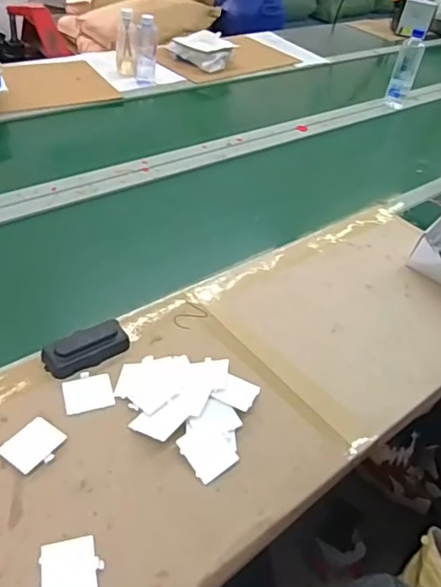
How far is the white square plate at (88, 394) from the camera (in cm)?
62.8
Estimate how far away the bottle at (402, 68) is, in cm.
147.3
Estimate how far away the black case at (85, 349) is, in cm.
67.1
